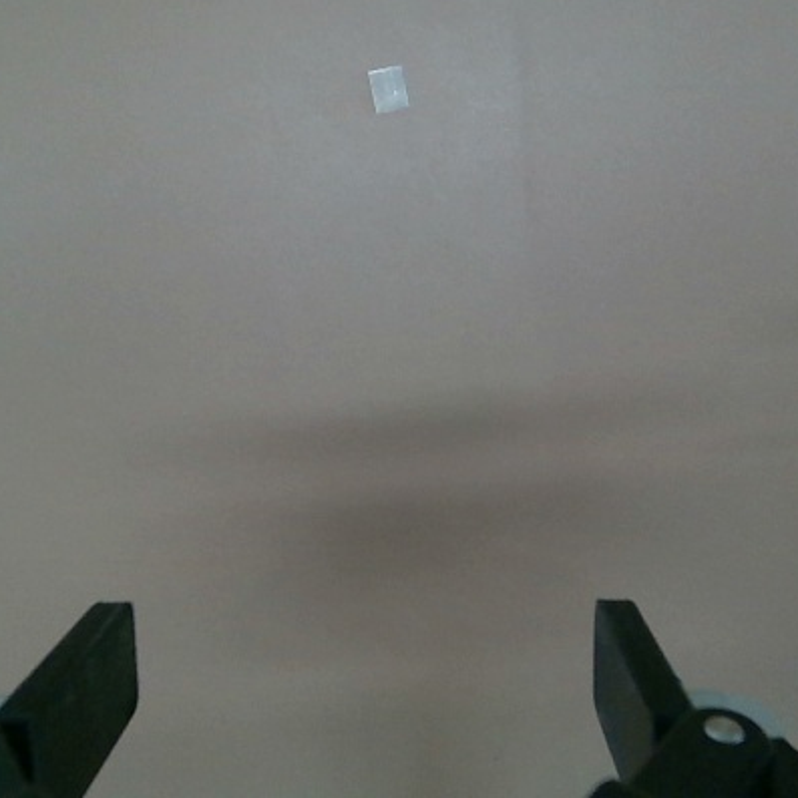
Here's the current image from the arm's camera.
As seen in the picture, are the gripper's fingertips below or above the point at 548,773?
Above

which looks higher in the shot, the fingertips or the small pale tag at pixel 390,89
The small pale tag at pixel 390,89

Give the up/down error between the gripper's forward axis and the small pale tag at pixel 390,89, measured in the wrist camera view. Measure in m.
Up by 0.193 metres

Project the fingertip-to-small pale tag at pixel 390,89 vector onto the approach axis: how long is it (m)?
0.402 metres

